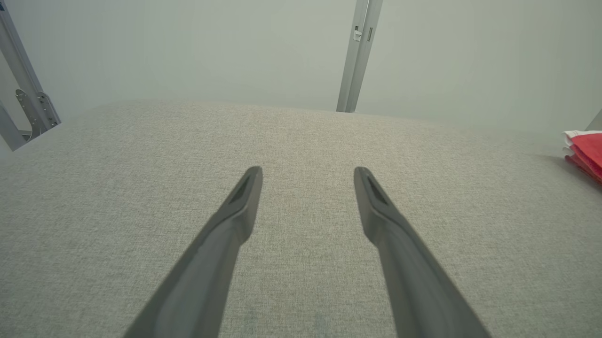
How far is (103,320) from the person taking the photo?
0.137m

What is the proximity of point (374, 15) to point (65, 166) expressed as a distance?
26.80 inches

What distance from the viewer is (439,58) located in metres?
0.659

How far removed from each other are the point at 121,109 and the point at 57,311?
0.304 metres

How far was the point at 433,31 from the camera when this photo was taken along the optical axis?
2.010ft

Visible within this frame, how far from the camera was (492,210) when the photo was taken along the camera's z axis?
0.247 metres

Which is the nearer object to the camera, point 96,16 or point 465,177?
point 465,177

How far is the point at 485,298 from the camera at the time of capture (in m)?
0.173

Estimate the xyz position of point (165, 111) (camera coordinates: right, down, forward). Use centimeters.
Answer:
(-21.2, -8.1, 35.7)

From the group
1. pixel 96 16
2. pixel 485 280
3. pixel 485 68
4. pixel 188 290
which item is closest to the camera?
pixel 188 290

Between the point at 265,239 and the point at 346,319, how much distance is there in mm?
84

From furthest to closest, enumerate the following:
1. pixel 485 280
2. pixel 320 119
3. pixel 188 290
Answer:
pixel 320 119
pixel 485 280
pixel 188 290

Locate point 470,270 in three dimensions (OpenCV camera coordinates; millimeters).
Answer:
(145, 92, 189)

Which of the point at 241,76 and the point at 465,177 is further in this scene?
the point at 241,76

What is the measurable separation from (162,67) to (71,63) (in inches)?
9.40

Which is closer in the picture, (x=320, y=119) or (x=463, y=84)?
(x=320, y=119)

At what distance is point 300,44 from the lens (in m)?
0.611

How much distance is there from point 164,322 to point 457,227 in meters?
0.256

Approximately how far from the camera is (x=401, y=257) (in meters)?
0.069

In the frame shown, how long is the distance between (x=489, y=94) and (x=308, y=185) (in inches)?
33.30

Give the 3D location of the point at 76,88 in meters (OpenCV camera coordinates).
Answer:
(-0.642, -0.213, 0.626)

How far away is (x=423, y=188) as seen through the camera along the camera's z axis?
0.870 ft

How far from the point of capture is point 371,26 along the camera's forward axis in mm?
596
